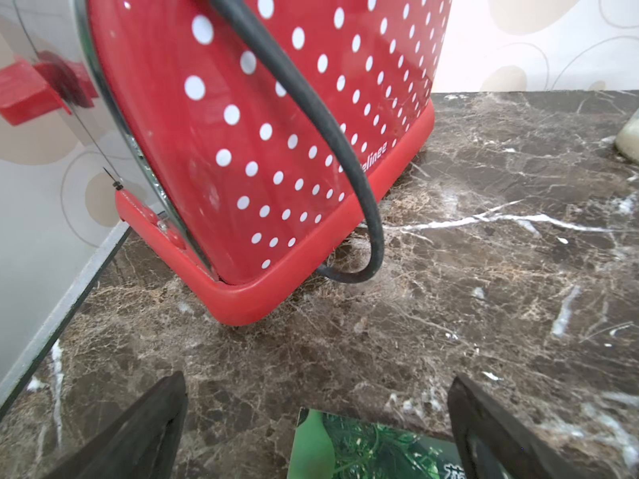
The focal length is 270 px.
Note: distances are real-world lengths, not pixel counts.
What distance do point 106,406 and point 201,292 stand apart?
87 millimetres

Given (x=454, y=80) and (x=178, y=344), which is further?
(x=454, y=80)

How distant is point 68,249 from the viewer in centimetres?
25.9

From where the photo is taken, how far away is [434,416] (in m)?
0.147

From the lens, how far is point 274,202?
0.134 meters

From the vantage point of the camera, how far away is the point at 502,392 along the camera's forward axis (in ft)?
0.495

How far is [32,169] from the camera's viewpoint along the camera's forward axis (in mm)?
227

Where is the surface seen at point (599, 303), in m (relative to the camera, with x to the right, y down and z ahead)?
(0.179, 0.039, 0.175)

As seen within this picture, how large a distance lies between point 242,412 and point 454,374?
4.92 inches

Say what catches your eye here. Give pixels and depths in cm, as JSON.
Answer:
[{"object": "toaster", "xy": [266, 144], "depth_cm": 11.2}, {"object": "end gourd packet", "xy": [370, 450], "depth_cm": 13.5}]

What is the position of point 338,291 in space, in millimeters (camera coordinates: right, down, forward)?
(14, 35, 194)

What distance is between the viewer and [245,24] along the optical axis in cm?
7.0

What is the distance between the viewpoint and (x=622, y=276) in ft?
0.606

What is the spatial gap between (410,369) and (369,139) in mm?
137

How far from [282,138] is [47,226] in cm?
26.7

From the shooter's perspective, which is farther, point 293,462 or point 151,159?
point 293,462

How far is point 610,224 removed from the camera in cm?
21.0

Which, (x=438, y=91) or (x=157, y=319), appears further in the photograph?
(x=438, y=91)
